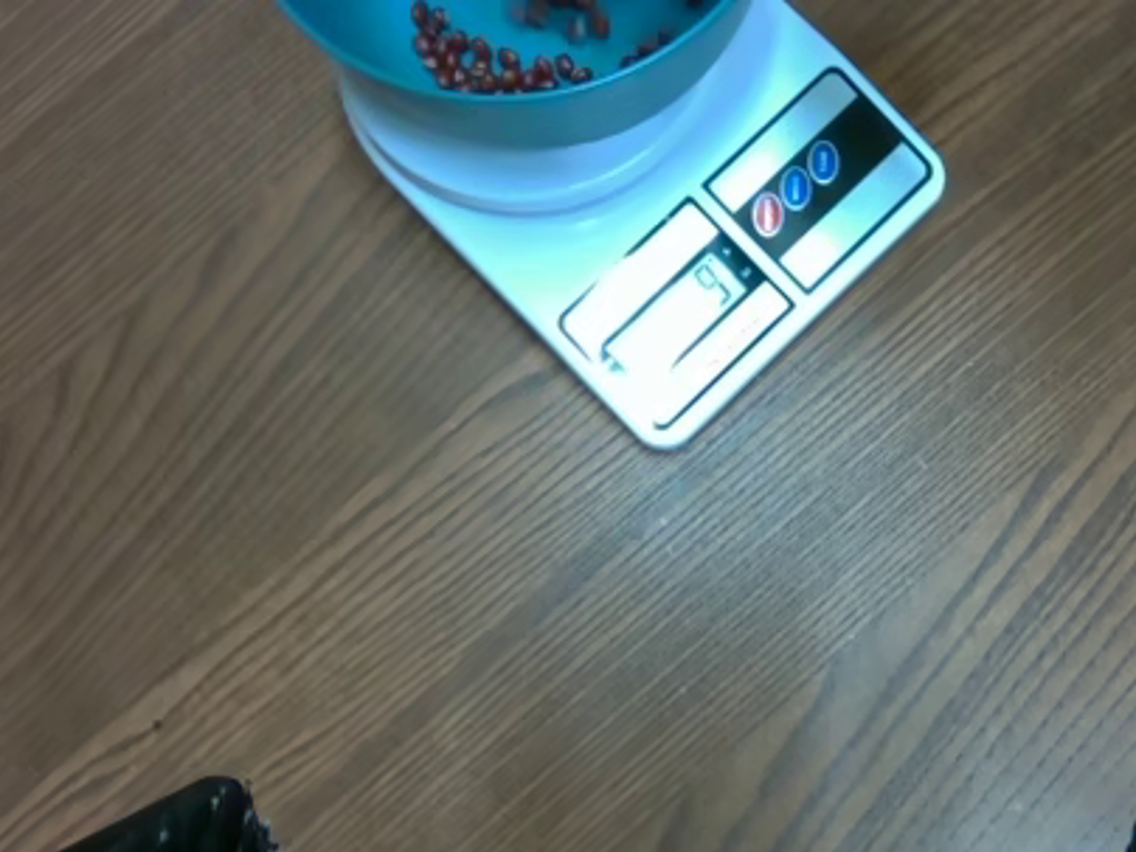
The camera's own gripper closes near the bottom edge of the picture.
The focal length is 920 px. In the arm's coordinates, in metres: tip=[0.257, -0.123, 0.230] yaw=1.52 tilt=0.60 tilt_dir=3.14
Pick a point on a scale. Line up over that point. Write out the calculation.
Scale: at (676, 237)
Where the gripper would land: (725, 695)
Gap right in the picture ~ -0.018 m
Gap up in the picture ~ 0.163 m
Picture right, in the arm's axes = (cos(yaw), sin(yaw)) = (cos(1.52), sin(1.52)) = (0.051, 0.999)
Picture up, in the arm's axes = (-sin(yaw), cos(yaw)) = (-0.999, 0.051)
Move = gap right * picture right + gap up * picture up = -0.018 * (0.051, 0.999) + 0.163 * (-0.999, 0.051) = (-0.164, -0.010) m
Goal = tip + move = (0.257, -0.123) + (-0.164, -0.010) = (0.093, -0.133) m
Length of the move = sqrt((-0.164)**2 + (-0.010)**2) = 0.164 m
Already lined up (within 0.02 m)? 0.164 >= 0.02, so no
